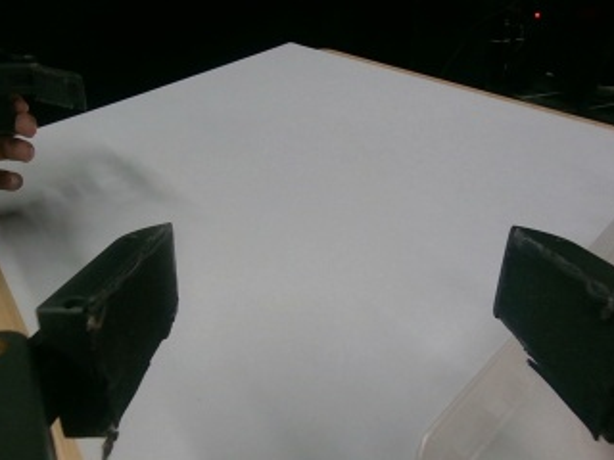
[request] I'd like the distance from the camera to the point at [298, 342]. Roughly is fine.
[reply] 25 cm
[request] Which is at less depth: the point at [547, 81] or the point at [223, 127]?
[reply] The point at [223, 127]
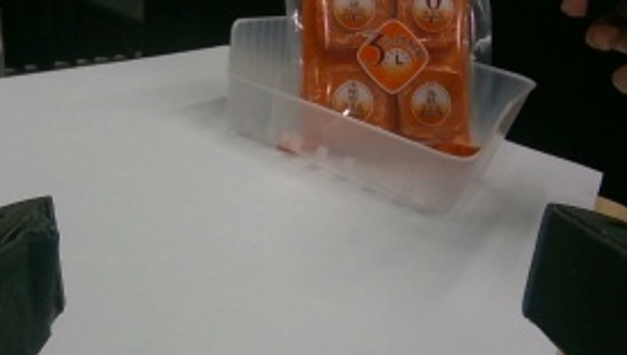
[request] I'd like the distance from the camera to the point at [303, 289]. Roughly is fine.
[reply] 27 cm
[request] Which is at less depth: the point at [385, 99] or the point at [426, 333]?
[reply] The point at [426, 333]
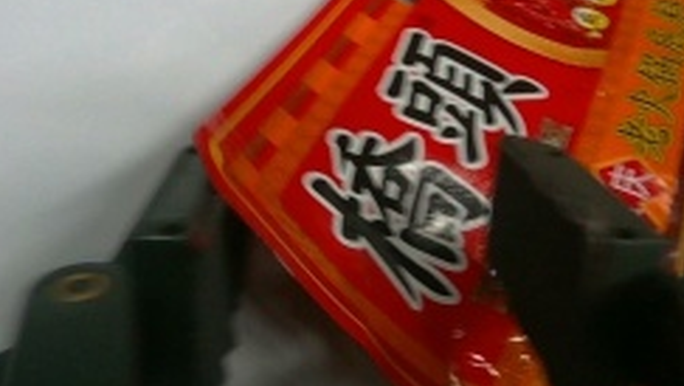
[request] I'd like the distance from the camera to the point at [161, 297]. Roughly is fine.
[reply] 7 cm
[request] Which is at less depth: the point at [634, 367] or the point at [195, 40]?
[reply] The point at [634, 367]
